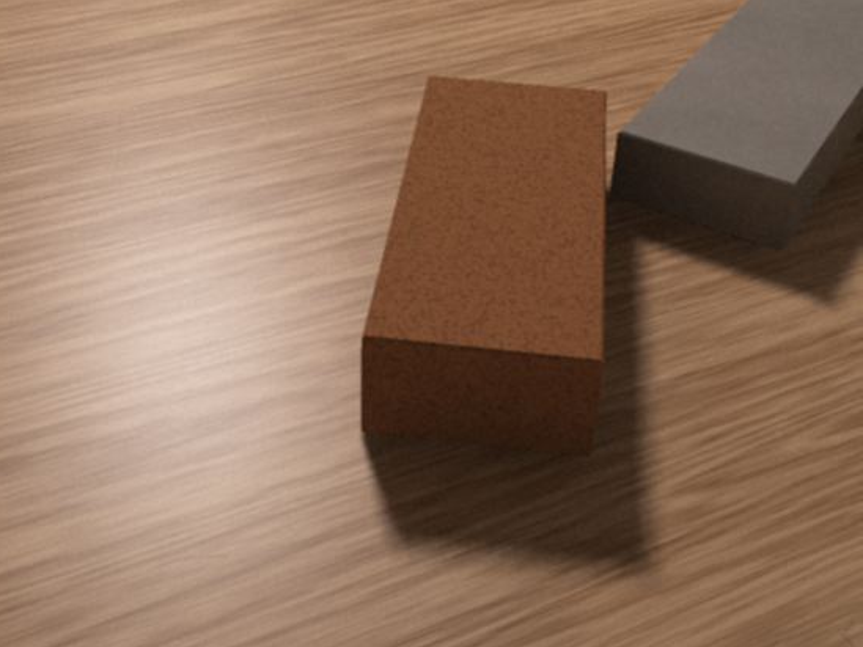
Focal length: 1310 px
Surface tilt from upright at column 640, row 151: 0°
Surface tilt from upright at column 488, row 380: 0°
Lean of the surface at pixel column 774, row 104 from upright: 90°
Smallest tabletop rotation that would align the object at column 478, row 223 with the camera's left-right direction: 83°
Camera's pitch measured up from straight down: 52°
